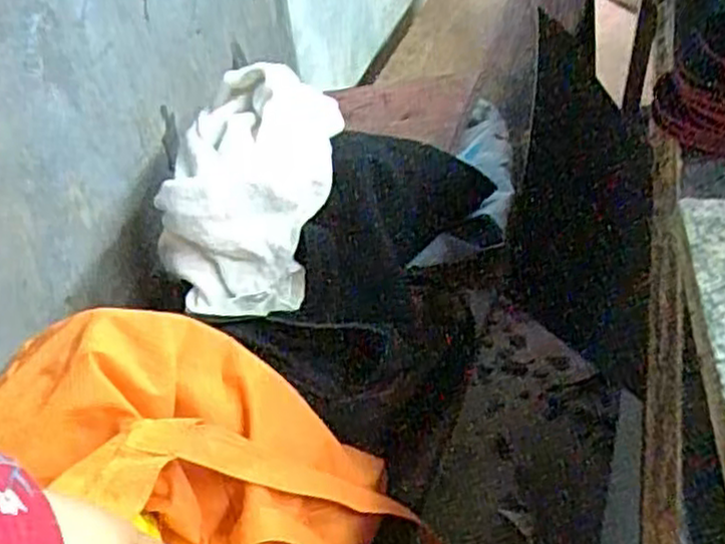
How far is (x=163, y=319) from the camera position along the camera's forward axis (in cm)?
50.9

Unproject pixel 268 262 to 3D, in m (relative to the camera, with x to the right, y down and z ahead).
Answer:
(-0.079, -0.008, 0.639)

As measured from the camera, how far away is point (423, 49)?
106.7cm

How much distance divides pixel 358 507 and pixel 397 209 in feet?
0.96

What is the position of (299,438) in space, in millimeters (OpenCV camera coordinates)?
(-41, 108, 492)

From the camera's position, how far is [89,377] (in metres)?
0.44

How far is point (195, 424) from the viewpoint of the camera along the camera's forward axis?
1.470ft

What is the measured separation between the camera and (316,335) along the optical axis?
571 mm

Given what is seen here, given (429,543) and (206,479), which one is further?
(429,543)

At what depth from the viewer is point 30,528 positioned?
22.3 cm

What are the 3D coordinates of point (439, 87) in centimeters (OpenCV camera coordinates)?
(9.2, -21.8, 89.8)

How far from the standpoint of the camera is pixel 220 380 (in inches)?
19.14

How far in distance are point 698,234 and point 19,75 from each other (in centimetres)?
53.6

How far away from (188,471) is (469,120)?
20.61 inches

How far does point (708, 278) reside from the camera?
1.018ft

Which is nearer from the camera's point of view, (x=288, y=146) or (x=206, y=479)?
(x=206, y=479)

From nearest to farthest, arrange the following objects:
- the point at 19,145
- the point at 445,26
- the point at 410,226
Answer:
the point at 19,145
the point at 410,226
the point at 445,26

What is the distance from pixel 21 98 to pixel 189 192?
15.1 centimetres

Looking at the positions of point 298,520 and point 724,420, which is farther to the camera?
point 298,520

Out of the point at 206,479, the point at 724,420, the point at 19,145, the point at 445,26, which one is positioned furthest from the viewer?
the point at 445,26

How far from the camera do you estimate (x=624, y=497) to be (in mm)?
523

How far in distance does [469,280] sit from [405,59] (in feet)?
1.44

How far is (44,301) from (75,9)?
0.827ft
